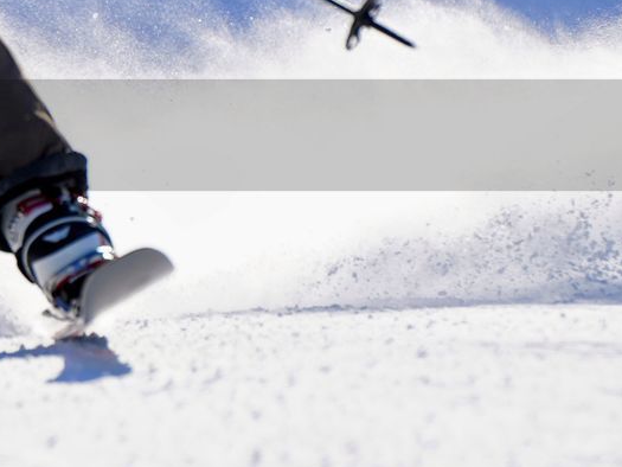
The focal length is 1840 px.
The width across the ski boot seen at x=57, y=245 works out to 14 cm.
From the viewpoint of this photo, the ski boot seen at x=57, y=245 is 268 cm away.
